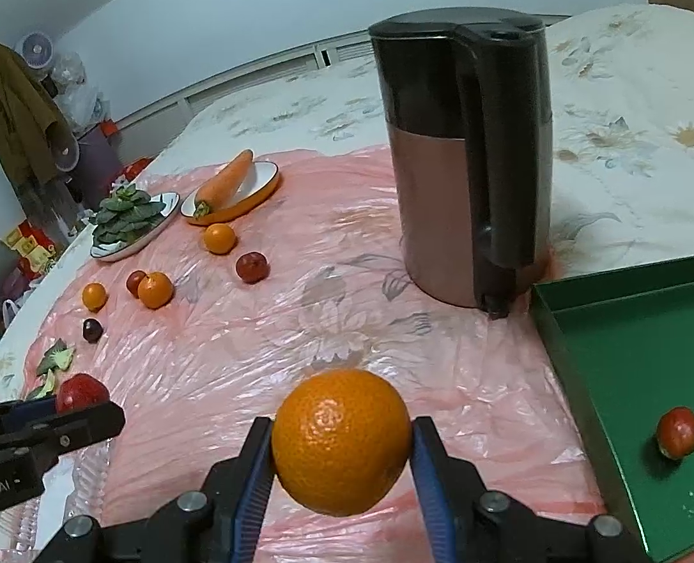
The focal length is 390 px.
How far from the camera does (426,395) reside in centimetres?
25.7

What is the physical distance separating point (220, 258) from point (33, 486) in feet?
1.306

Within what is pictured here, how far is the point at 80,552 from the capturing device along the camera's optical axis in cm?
4.8

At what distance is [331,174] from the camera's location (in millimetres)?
556

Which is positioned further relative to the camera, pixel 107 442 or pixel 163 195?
pixel 163 195

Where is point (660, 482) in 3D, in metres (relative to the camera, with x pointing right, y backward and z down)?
(0.192, -0.157, 0.114)

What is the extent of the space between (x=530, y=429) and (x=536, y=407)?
0.061 ft

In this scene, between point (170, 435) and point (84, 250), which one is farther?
point (84, 250)

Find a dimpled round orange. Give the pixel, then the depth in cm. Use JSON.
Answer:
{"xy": [341, 441], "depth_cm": 9.4}

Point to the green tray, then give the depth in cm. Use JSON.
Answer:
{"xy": [597, 343], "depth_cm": 25.3}

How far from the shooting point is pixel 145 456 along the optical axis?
10.37 inches

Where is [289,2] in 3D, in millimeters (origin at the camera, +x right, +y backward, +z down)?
(-272, -1571, -1395)

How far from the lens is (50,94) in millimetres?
1537

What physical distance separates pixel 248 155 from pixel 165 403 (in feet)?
1.576

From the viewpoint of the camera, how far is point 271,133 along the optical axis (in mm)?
826

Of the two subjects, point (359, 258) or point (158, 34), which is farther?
point (158, 34)

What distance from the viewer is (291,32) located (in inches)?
66.38

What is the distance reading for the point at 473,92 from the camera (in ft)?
0.693

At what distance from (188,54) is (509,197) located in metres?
2.149
